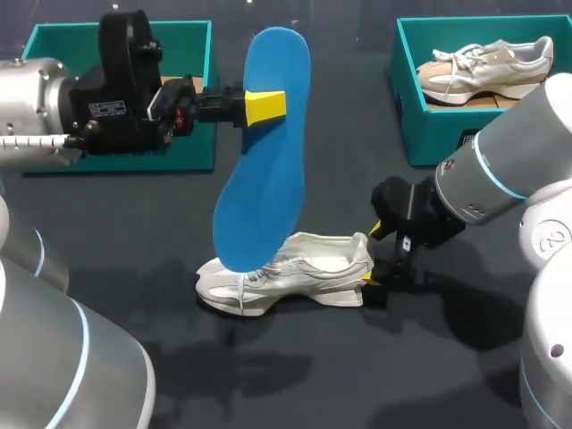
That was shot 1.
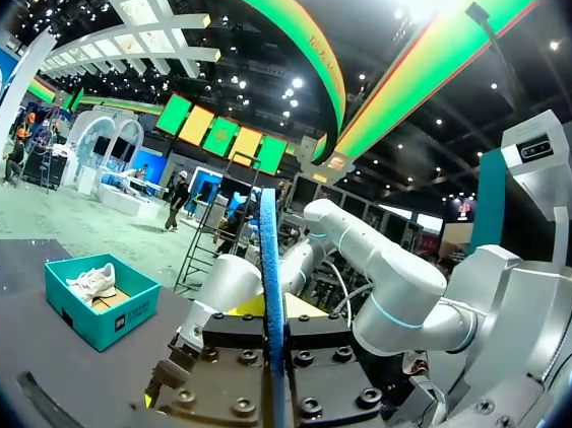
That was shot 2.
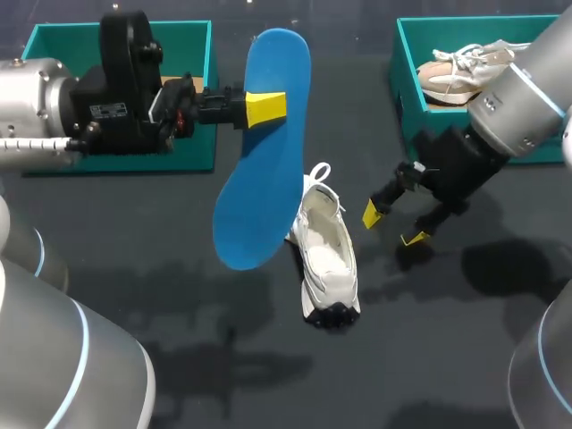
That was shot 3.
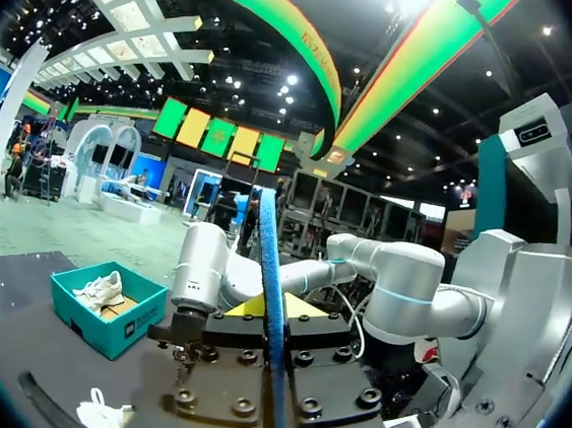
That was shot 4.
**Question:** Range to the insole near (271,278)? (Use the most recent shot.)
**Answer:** 0.3 ft

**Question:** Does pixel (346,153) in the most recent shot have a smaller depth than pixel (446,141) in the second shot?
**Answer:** No

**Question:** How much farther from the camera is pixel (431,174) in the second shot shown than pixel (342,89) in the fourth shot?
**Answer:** 4.1 ft

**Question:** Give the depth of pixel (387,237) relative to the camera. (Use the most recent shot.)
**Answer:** 7.9 ft

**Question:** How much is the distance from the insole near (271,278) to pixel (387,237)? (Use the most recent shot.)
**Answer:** 8.7 ft

